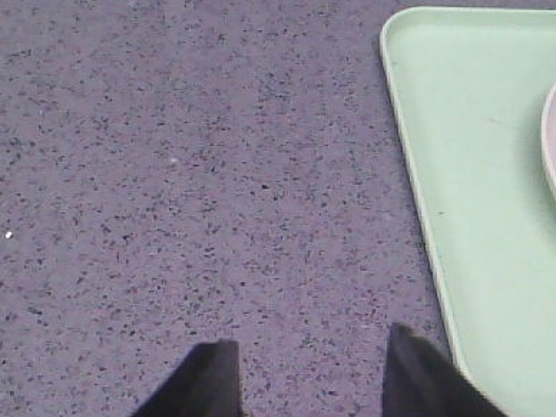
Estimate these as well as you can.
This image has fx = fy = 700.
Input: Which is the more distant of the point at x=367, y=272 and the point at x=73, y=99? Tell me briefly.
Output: Looks like the point at x=73, y=99.
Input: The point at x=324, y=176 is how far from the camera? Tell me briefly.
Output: About 14.3 inches from the camera.
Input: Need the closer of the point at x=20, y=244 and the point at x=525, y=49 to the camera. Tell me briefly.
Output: That's the point at x=20, y=244.
